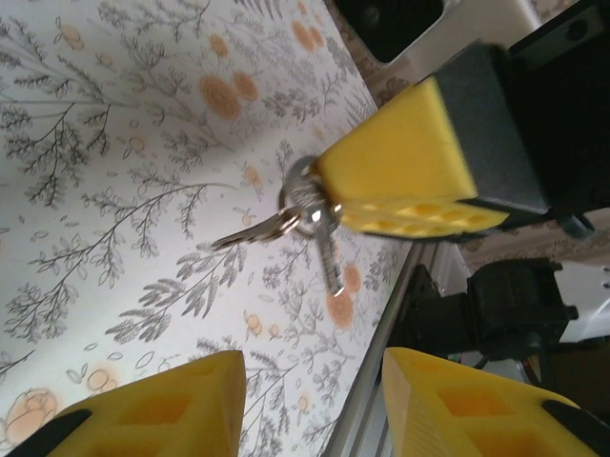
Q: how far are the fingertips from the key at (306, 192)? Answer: Approx. 1.8 in.
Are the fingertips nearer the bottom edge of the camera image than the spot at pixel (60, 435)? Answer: No.
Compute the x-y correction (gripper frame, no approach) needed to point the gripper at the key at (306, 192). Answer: Left by 0.1 in and up by 1.4 in.
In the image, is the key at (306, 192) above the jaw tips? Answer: Yes.
